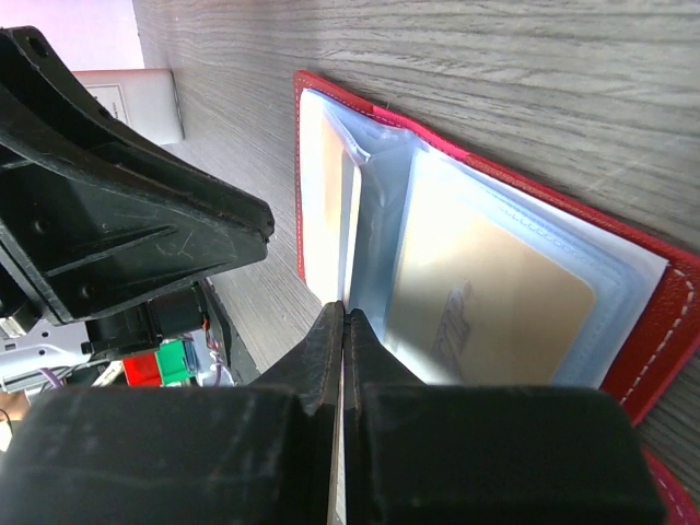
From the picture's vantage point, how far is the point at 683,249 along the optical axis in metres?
0.072

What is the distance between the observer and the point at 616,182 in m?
0.080

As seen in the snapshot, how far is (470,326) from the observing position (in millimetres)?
115

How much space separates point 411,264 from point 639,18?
0.081 m

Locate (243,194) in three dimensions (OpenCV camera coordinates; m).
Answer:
(-0.047, -0.029, 0.185)

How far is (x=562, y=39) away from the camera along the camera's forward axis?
82 mm

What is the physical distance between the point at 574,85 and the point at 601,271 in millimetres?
36

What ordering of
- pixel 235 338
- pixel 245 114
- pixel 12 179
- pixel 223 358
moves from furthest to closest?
pixel 223 358, pixel 235 338, pixel 245 114, pixel 12 179

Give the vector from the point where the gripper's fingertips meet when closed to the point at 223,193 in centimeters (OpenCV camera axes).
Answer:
(-5.1, -4.7, 3.0)

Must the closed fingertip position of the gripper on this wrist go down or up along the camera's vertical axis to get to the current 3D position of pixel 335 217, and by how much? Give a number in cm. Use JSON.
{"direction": "up", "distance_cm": 3.5}

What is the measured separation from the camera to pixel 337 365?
0.301 feet

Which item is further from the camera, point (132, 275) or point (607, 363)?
point (132, 275)

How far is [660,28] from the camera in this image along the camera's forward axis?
68 millimetres

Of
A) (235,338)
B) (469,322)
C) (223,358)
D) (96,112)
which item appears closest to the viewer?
(469,322)

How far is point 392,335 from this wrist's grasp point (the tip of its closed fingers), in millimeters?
19

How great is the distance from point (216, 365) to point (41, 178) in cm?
49.0

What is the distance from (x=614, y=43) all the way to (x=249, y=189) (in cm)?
24.3

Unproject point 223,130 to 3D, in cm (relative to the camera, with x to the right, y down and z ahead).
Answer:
(-9.4, -9.6, 31.3)

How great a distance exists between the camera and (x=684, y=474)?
0.265 ft

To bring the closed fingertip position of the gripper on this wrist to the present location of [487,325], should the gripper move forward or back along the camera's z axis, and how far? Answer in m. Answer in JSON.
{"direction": "back", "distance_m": 0.039}

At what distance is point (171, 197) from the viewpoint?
160 millimetres

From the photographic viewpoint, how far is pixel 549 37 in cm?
8.4

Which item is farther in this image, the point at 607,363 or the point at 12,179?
the point at 12,179

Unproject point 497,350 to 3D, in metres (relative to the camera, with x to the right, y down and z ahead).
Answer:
(0.037, 0.022, 0.108)

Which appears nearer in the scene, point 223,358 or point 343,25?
point 343,25

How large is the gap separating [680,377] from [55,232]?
19.1 cm

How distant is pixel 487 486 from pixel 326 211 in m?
0.145
